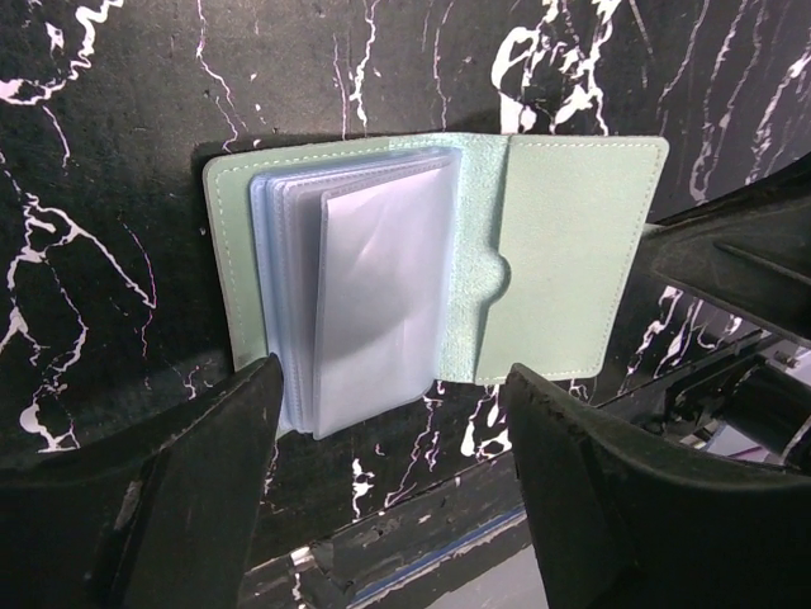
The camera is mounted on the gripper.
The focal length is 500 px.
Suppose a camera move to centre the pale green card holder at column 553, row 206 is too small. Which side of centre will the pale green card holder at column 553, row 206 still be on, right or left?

right

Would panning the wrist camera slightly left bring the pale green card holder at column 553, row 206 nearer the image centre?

no

